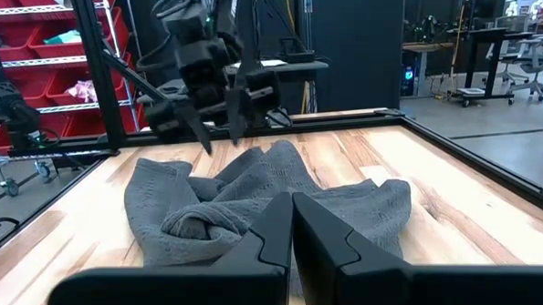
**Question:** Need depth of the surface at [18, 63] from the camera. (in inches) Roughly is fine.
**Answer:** 81 in

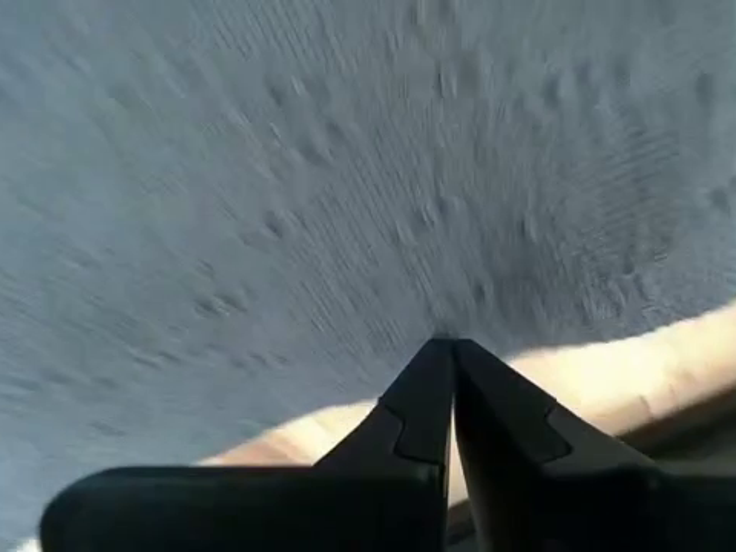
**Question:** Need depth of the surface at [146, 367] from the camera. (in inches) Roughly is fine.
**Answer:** 5 in

